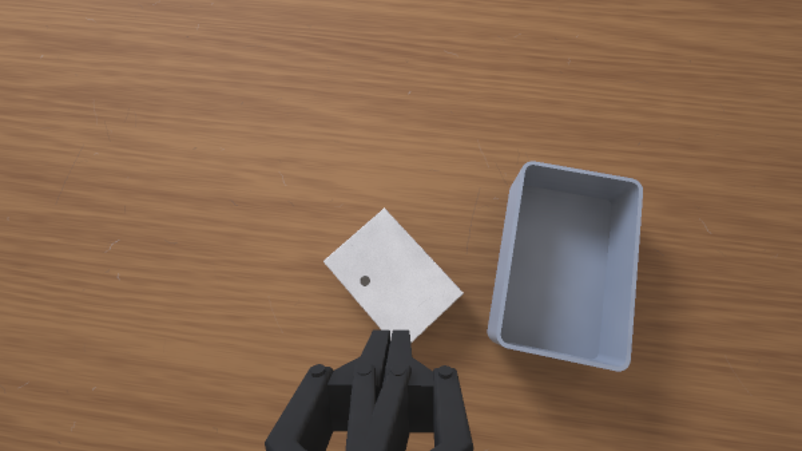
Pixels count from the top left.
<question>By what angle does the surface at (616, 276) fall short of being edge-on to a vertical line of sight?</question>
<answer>0°</answer>
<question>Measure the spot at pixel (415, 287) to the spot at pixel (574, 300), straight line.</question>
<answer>0.098 m</answer>
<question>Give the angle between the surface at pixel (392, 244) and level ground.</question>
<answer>0°</answer>
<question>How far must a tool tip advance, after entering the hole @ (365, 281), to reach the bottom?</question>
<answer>0.006 m</answer>
